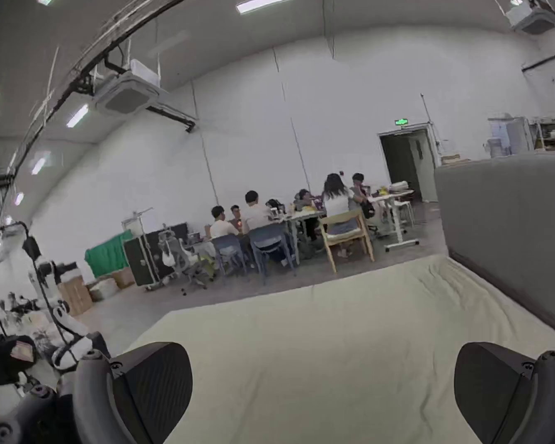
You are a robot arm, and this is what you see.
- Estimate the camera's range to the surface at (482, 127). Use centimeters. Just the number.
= 474.0
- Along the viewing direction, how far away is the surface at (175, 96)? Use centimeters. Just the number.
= 651.6
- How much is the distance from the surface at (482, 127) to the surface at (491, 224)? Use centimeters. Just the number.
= 713.3
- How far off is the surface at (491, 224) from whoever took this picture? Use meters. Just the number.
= 0.622
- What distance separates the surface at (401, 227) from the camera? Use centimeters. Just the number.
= 416.5
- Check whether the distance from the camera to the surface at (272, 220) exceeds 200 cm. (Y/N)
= Y.
